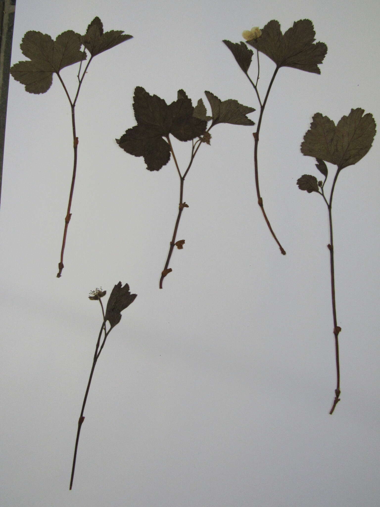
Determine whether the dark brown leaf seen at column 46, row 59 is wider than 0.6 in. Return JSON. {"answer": true}
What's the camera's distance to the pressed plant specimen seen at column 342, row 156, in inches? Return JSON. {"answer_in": 13.0}
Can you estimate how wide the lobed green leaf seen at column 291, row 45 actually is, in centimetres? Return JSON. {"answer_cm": 3.6}
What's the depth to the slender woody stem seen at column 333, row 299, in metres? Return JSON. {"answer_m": 0.333}
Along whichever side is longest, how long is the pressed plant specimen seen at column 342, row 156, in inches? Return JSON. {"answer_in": 8.6}
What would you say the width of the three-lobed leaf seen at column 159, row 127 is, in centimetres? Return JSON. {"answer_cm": 5.8}
